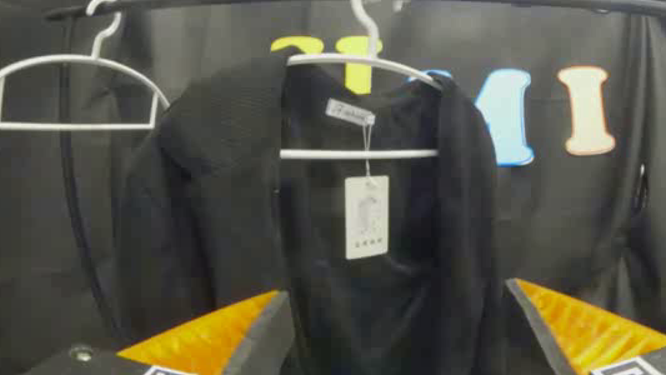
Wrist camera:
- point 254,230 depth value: 29.8 cm
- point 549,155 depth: 112.6 cm
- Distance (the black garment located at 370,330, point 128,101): 112.3 cm
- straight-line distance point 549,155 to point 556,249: 37.0 cm
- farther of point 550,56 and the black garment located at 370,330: Point 550,56
